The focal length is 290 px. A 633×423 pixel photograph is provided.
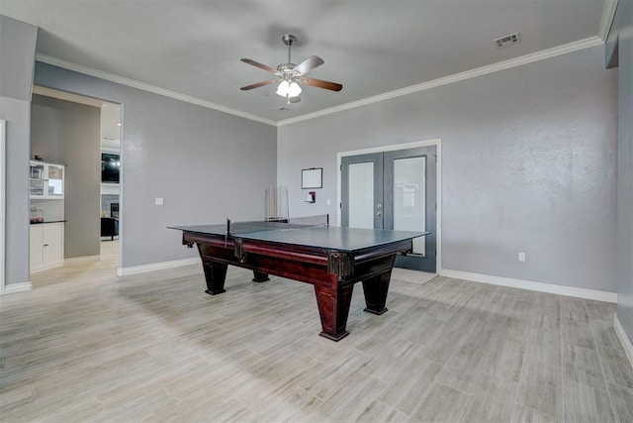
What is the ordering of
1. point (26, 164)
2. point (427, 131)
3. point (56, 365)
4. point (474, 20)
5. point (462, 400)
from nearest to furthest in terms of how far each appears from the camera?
point (462, 400) → point (56, 365) → point (474, 20) → point (26, 164) → point (427, 131)

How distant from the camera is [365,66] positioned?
4160 millimetres

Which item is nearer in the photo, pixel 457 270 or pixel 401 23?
pixel 401 23

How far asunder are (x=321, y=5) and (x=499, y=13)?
181 centimetres

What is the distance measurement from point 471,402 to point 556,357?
103cm

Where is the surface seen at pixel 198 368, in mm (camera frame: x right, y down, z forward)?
(-815, 1078, 2031)

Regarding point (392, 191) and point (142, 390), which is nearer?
point (142, 390)

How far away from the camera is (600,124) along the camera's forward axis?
3416 mm

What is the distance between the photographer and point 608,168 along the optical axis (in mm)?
3379

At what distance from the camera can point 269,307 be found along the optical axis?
3207 millimetres

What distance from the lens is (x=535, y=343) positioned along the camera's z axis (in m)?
2.40

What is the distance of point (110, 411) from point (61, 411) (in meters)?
0.27

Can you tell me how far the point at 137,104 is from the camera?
189 inches

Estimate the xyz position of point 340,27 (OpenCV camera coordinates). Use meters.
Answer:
(0.26, -2.01, 3.22)

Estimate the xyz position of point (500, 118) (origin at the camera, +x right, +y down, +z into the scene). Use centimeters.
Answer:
(256, -129, 409)

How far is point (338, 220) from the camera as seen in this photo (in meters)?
6.01

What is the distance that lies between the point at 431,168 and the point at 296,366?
3789 millimetres

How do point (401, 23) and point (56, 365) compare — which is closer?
point (56, 365)

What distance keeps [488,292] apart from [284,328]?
8.89 feet

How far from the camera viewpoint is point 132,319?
2.87 meters

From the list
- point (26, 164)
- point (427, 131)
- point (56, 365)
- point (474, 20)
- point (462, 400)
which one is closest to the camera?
point (462, 400)

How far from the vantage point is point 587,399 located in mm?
1707

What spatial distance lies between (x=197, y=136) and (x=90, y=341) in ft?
13.3
